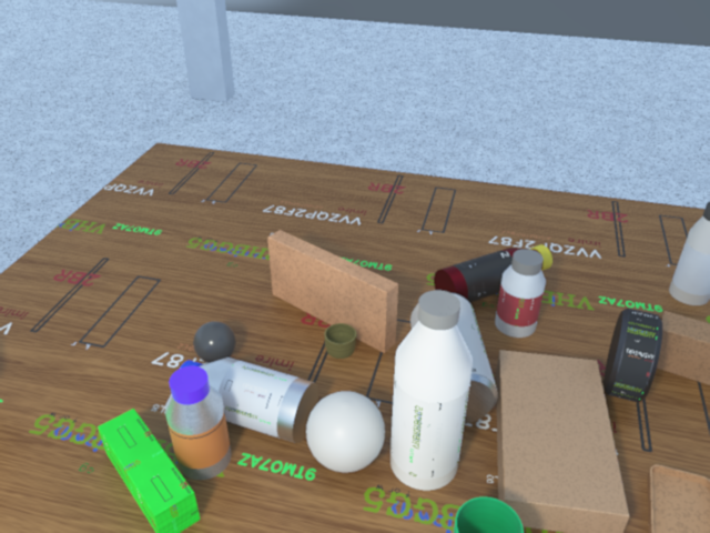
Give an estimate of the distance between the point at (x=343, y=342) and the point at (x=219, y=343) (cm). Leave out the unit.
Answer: 13
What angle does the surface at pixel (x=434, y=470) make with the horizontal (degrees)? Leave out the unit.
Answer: 90
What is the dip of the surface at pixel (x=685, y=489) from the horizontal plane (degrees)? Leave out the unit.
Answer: 0
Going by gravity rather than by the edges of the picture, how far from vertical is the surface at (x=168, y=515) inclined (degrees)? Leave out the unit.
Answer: 1
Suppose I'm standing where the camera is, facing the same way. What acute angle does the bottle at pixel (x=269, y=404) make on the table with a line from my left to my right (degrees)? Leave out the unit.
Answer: 21
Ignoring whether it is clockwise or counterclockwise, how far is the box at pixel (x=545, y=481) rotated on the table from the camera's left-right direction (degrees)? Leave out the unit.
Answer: 81
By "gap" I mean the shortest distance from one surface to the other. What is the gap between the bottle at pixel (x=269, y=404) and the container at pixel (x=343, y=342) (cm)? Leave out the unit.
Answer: 7
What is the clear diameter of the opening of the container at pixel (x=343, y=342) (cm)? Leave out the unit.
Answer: 3
